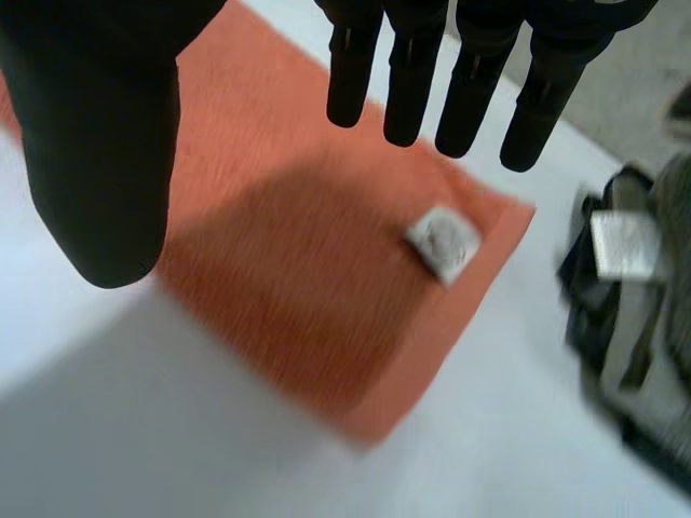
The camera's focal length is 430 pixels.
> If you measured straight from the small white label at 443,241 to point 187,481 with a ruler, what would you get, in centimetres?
Roughly 17.6 centimetres.
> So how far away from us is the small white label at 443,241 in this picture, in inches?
9.6 inches.
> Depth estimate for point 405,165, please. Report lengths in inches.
11.1 inches from the camera.
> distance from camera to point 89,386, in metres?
Somewhere near 0.124 metres.
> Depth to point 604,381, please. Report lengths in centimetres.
Somewhere near 20.0 centimetres.
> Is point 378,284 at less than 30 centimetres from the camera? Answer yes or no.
Yes
